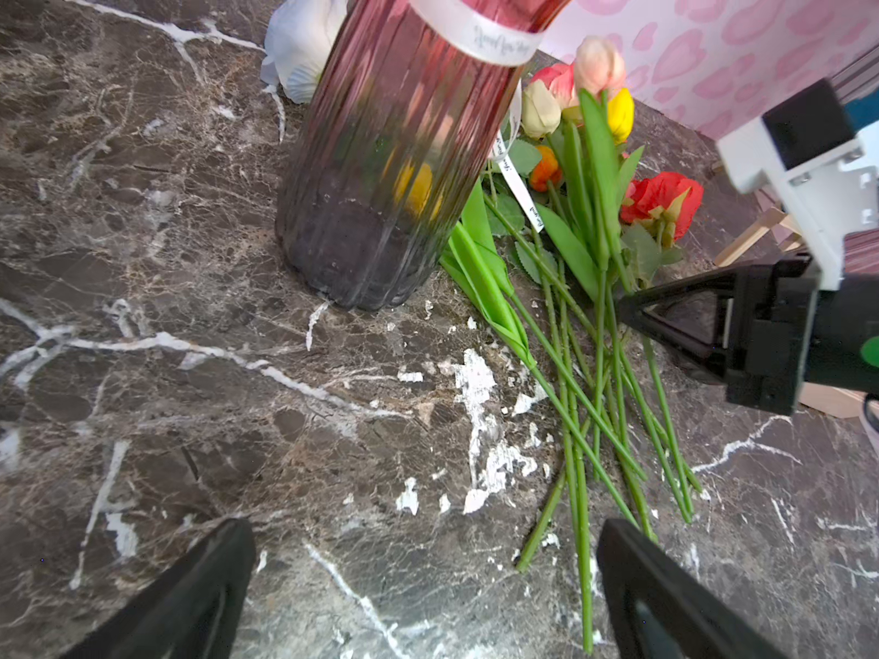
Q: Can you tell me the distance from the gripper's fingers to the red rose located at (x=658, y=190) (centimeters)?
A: Around 44.2 centimeters to the red rose located at (x=658, y=190).
